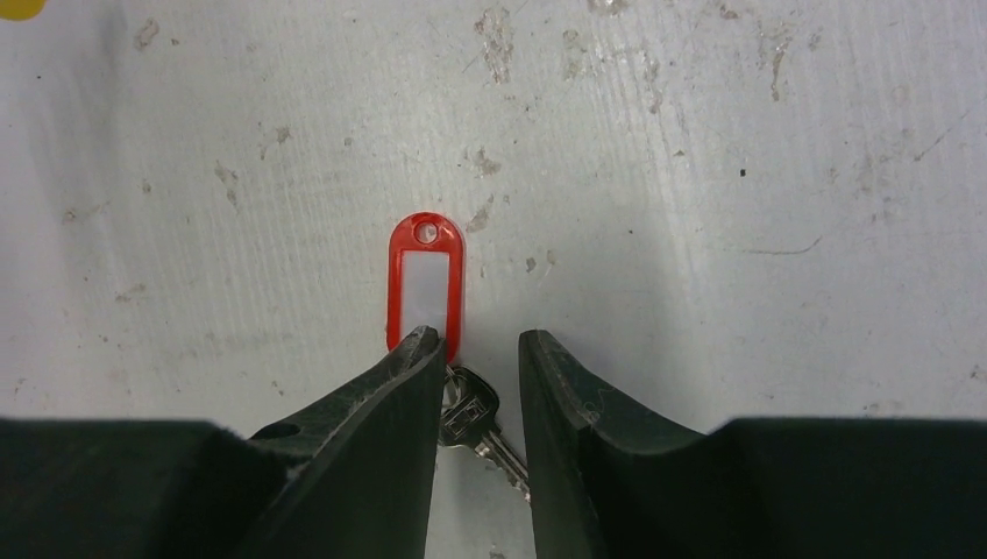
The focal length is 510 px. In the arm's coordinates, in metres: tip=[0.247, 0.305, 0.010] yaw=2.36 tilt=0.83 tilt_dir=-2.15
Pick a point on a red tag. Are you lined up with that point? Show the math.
Red tag: pixel (426, 239)
Spot straight below the gripper: (483, 337)
Gap right in the picture ≈ -0.018 m
Gap up in the picture ≈ 0.030 m
Picture right, in the arm's axes = (cos(yaw), sin(yaw)) = (cos(2.36), sin(2.36)) = (-0.710, 0.704)
Picture up, in the arm's axes = (-sin(yaw), cos(yaw)) = (-0.704, -0.710)
Move = gap right × picture right + gap up × picture up = -0.018 × (-0.710, 0.704) + 0.030 × (-0.704, -0.710) = (-0.008, -0.034) m
Goal = tip + move = (0.247, 0.305) + (-0.008, -0.034) = (0.239, 0.271) m
Distance to move = √((-0.008)² + (-0.034)²) = 0.035 m
Lined up (within 0.02 m)? 0.035 ≥ 0.02, so no
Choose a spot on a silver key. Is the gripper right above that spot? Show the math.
Silver key: pixel (467, 430)
Spot straight below the gripper: (483, 337)
Gap right in the picture ≈ -0.005 m
Gap up in the picture ≈ -0.029 m
Picture right, in the arm's axes = (cos(yaw), sin(yaw)) = (cos(2.36), sin(2.36)) = (-0.710, 0.704)
Picture up, in the arm's axes = (-sin(yaw), cos(yaw)) = (-0.704, -0.710)
Move = gap right × picture right + gap up × picture up = -0.005 × (-0.710, 0.704) + (-0.029) × (-0.704, -0.710) = (0.024, 0.017) m
Goal = tip + move = (0.247, 0.305) + (0.024, 0.017) = (0.271, 0.322) m
Distance to move = √(0.024² + 0.017²) = 0.029 m
Lined up (within 0.02 m)? 0.029 ≥ 0.02, so no
